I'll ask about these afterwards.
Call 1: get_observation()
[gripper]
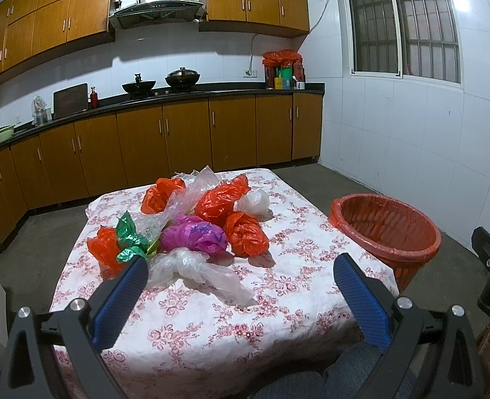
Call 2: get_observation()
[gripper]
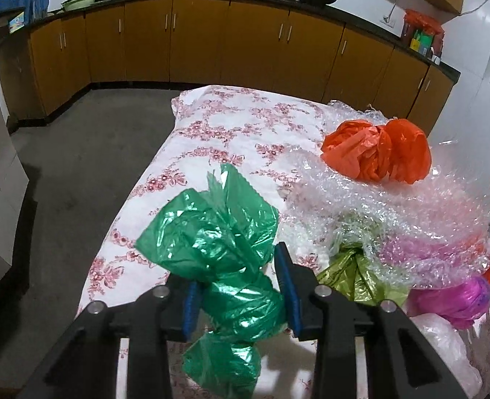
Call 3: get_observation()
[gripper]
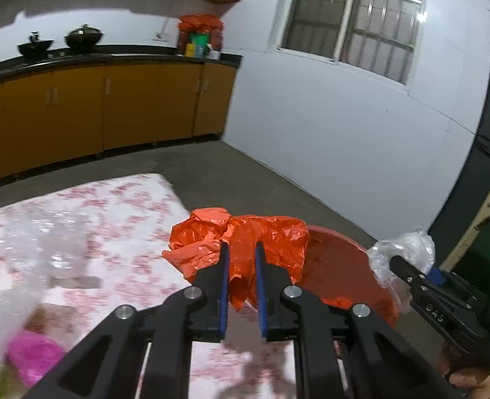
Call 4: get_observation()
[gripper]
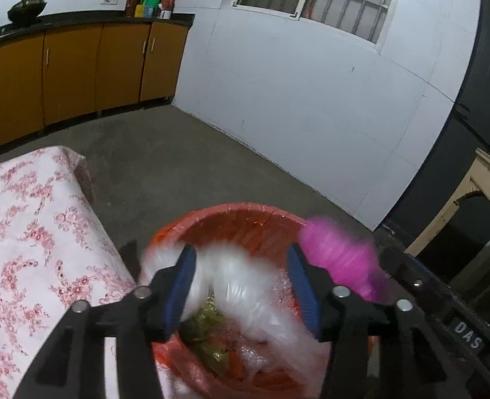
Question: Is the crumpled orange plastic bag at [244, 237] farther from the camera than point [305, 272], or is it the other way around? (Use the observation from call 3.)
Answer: It's point [305, 272].

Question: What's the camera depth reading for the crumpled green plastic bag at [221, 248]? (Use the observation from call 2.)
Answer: Roughly 0.3 feet.

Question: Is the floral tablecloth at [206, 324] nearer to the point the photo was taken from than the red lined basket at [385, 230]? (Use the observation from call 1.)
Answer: Yes.

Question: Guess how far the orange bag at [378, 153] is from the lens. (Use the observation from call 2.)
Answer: I'd say 0.6 feet.

